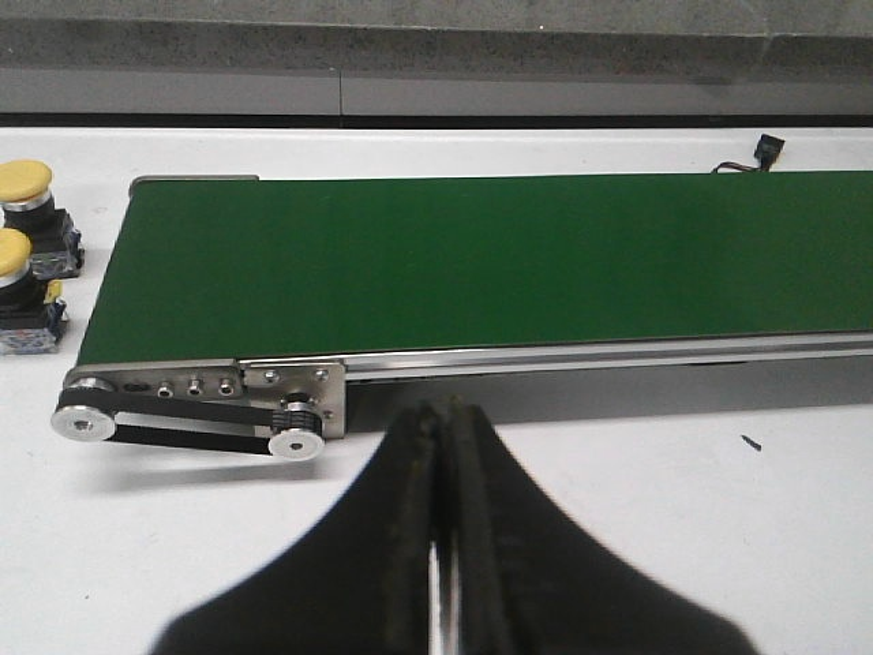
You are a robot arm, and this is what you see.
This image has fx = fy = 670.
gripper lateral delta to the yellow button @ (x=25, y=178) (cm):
24.9 left
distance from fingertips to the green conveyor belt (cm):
29.3
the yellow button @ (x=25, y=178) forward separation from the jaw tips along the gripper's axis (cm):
32.3
